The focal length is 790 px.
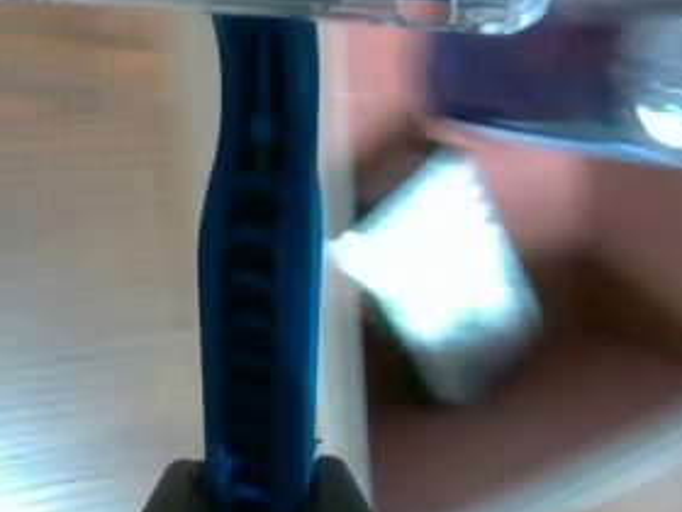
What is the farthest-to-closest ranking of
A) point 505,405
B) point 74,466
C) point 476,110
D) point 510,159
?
point 510,159 > point 505,405 > point 476,110 > point 74,466

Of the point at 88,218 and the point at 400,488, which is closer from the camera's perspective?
the point at 88,218

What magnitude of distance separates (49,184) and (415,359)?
0.148 metres

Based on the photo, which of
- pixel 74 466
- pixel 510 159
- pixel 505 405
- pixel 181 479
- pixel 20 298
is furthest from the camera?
pixel 510 159

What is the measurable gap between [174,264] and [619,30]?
156mm

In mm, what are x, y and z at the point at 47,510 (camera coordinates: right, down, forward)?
(-99, 86, 259)

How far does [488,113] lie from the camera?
28.1 cm

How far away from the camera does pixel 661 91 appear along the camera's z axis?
229 mm

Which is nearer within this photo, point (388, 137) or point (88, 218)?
point (88, 218)

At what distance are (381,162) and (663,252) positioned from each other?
0.123 meters

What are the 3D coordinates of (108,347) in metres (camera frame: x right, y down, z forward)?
(-0.078, 0.031, 0.258)

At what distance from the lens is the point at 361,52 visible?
288 millimetres

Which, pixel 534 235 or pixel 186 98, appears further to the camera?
pixel 534 235

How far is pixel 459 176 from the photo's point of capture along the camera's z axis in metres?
0.291

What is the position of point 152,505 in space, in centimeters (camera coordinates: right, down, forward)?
(-2.0, 2.6, 8.2)

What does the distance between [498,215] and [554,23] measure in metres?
0.097

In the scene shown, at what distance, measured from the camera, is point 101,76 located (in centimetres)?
23.9

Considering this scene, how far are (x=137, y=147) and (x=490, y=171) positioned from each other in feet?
0.496

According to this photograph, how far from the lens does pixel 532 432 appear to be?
0.297 meters

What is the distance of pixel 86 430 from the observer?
0.260 m

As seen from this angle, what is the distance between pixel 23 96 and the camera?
226 millimetres

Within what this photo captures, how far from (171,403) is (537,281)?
0.171 meters

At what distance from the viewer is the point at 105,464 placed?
267 millimetres
